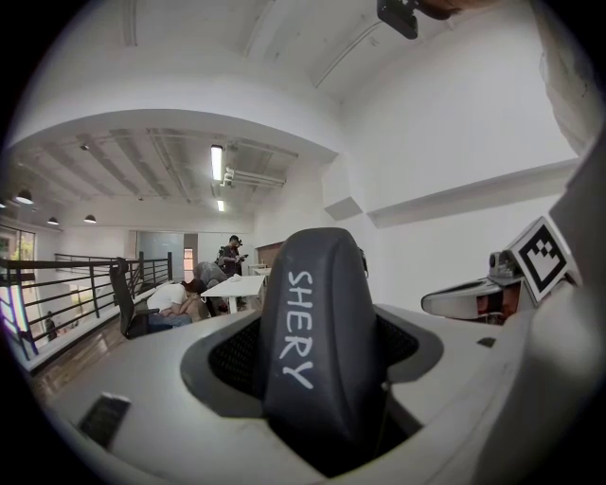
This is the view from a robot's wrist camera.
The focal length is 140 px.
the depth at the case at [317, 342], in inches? Approximately 2.5 inches
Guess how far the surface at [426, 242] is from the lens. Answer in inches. Approximately 34.1 inches
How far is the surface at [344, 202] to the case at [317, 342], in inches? Approximately 50.0 inches
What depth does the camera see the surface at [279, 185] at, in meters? Approximately 2.758 meters
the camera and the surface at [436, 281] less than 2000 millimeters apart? Yep
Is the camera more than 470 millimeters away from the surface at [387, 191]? Yep
